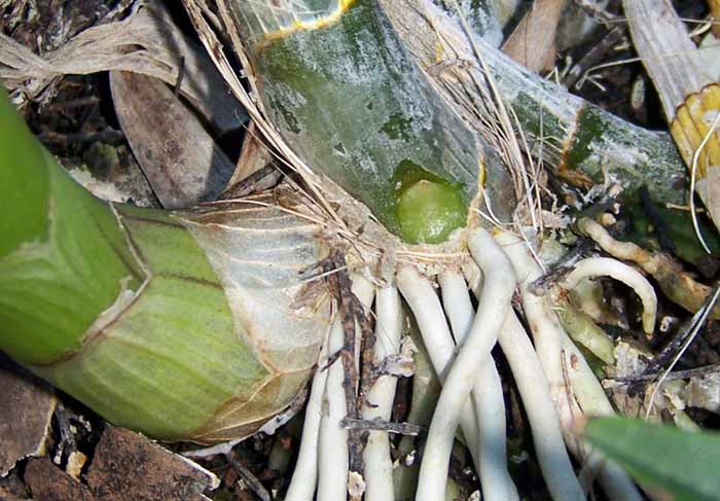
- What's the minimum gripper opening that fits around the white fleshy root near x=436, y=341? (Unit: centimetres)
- 0.4 cm
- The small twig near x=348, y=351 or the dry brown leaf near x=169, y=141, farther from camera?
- the dry brown leaf
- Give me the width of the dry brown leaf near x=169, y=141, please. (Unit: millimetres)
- 12 mm
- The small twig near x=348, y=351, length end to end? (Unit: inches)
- 1.2 in
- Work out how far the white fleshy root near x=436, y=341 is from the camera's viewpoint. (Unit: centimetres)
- 18.5 cm
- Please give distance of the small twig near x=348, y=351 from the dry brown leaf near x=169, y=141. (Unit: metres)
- 0.055 m
